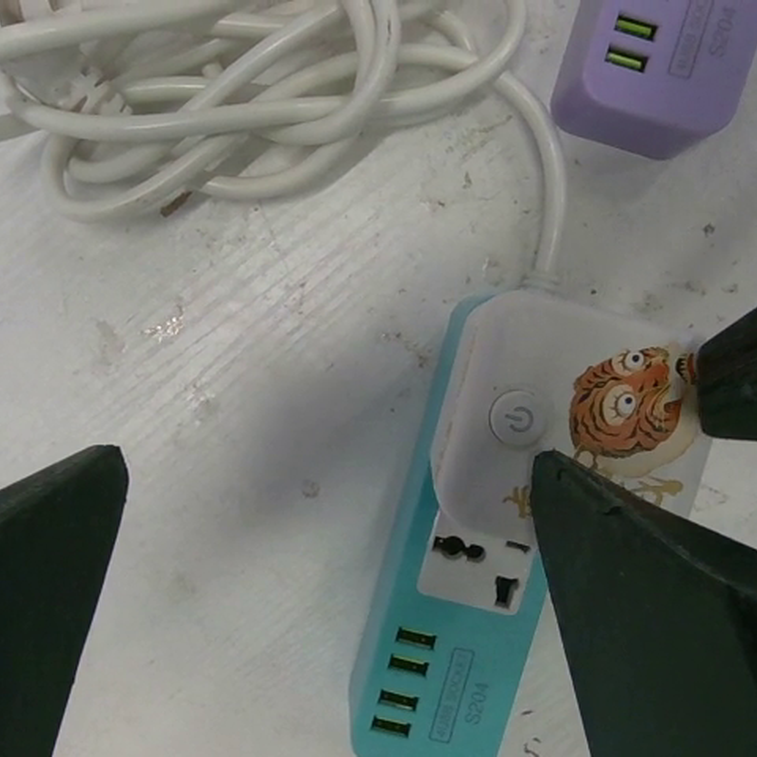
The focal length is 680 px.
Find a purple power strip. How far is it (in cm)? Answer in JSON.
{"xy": [656, 62], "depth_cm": 20.2}
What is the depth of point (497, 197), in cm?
23.5
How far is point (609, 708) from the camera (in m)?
0.105
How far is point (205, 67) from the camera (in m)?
0.221
